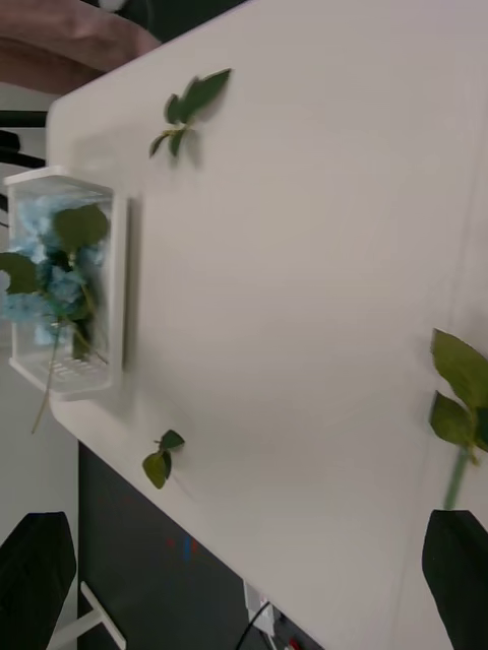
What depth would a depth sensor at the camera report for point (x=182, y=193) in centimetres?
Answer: From the lens, point (x=182, y=193) is about 56.9 centimeters away.
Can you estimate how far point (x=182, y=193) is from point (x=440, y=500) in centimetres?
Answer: Point (x=182, y=193) lies at a distance from point (x=440, y=500) of about 48.2 centimeters.
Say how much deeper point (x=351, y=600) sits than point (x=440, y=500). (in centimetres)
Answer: From the camera, point (x=351, y=600) is more distant than point (x=440, y=500) by 7.2 centimeters.
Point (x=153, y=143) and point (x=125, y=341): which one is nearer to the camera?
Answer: Looking at point (x=153, y=143) and point (x=125, y=341), what sits nearer the lens is point (x=153, y=143).
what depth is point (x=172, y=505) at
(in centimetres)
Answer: Point (x=172, y=505) has a depth from the camera of 64.8 centimeters.
